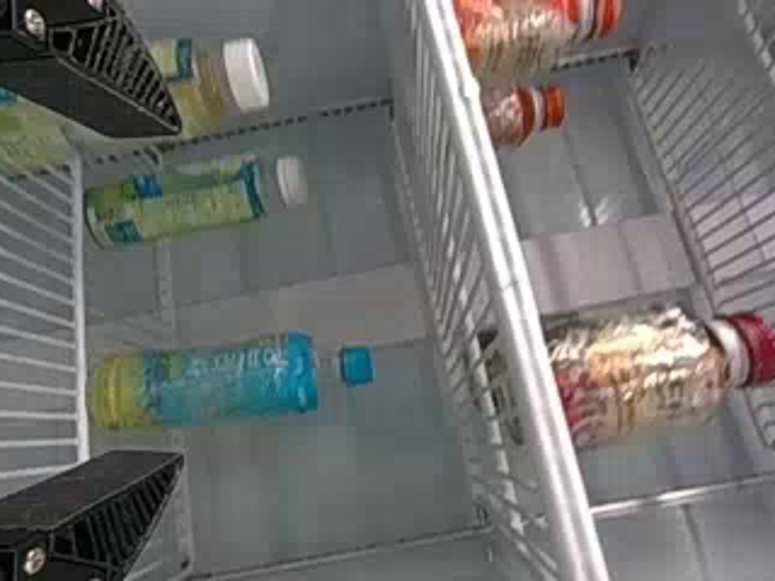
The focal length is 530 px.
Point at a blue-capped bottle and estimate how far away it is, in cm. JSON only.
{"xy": [253, 381], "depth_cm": 38.0}
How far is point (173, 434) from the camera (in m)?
0.53
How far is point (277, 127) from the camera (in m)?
0.61
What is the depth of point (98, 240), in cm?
43.1
